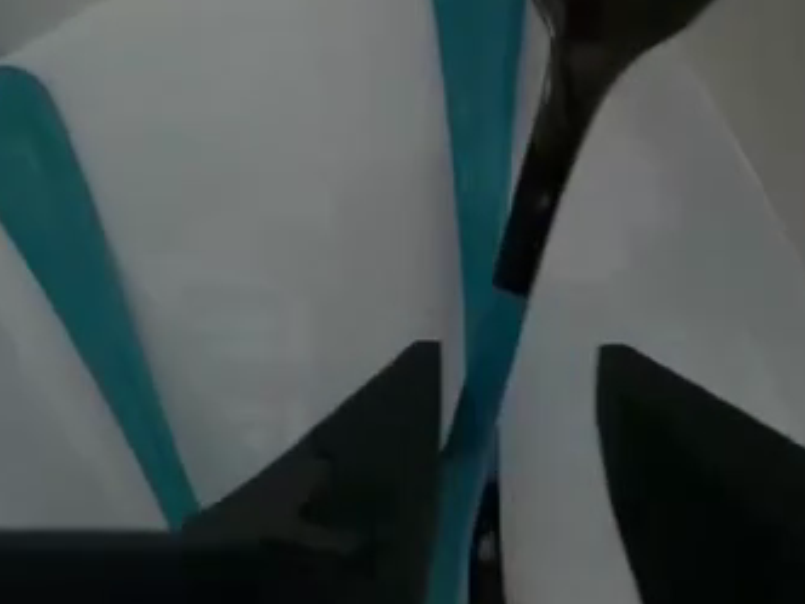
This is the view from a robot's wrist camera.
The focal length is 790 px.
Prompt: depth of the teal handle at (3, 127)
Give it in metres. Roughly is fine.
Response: About 0.13 m from the camera.

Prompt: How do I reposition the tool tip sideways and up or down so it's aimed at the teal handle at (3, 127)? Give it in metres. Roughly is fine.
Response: The move is 0.09 m to the left and 0.03 m up.

